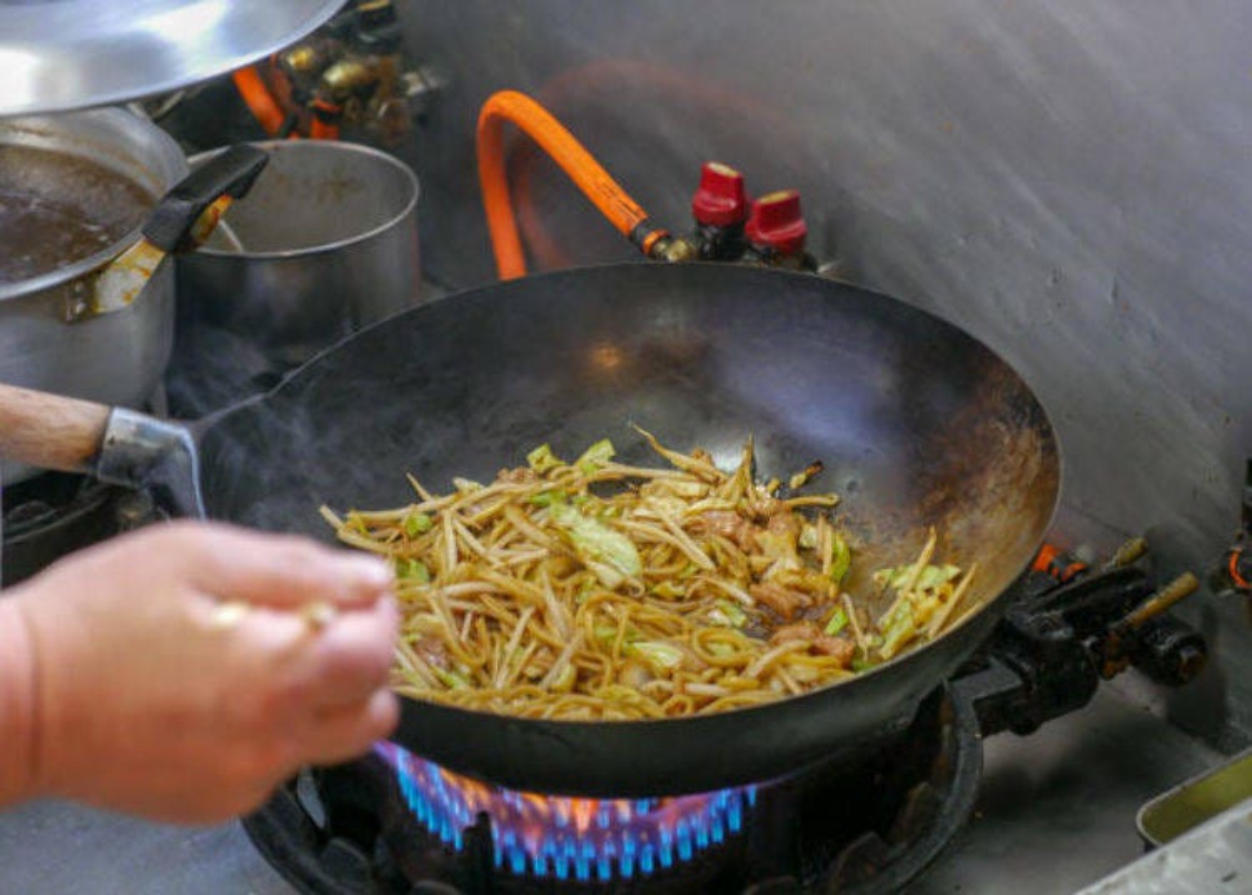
Prompt: How big is the cast iron burner base at <755, 860> along its longest side? Round it.
Response: 28 cm end to end.

Prompt: Camera-wise, the orange gas hose at <561, 157> or the cast iron burner base at <755, 860>, which is closer?
Response: Should be the cast iron burner base.

Prompt: From this photo, how wide is the stainless steel pot at <306, 251>? Round it.
Response: Around 15 cm across.

Prompt: how far away is the stainless steel pot at <306, 251> from the camera in this shot
Round it.
Response: It's about 115 cm away.

